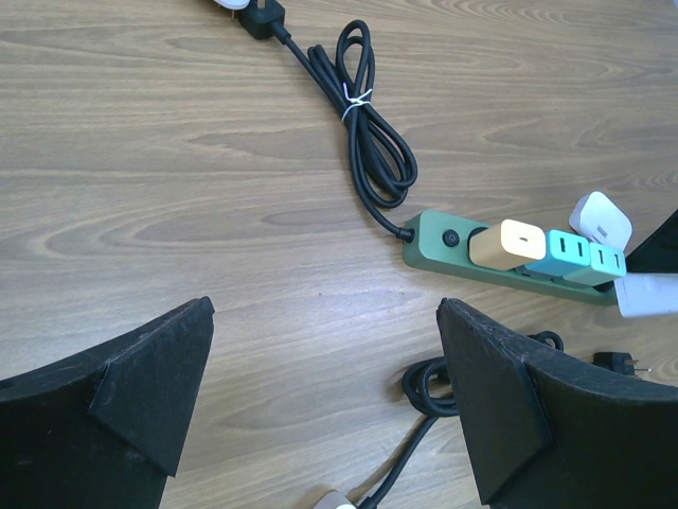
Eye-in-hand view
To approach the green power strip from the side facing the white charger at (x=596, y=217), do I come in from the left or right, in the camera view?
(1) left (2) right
2
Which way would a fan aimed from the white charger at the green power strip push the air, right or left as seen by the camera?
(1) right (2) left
2
